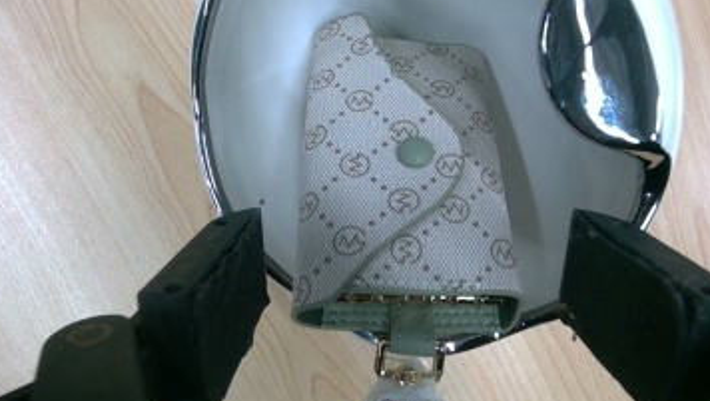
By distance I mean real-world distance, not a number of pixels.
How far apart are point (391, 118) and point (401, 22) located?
0.218ft

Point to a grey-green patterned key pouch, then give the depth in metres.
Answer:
(403, 168), 0.102 metres

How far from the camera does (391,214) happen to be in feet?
0.315

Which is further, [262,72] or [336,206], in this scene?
[262,72]

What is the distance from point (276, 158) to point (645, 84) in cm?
9.5

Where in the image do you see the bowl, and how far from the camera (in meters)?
(202, 118), 0.126 meters

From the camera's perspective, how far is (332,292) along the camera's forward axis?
9.0 centimetres

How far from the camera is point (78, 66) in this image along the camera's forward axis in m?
0.183

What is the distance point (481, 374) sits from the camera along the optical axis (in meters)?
0.224

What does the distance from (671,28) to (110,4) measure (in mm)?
195

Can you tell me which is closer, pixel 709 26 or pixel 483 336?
pixel 483 336

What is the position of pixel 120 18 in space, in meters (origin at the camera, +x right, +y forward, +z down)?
(-0.096, 0.182, -0.074)

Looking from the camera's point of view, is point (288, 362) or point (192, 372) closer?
point (192, 372)

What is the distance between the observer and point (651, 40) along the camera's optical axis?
0.086 m

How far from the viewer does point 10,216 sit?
0.617 ft

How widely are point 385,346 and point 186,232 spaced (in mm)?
130

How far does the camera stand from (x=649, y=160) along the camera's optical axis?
95 mm

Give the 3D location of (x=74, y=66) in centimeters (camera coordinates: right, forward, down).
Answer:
(-11.4, 18.3, -5.5)

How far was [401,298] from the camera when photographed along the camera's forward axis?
0.096 meters
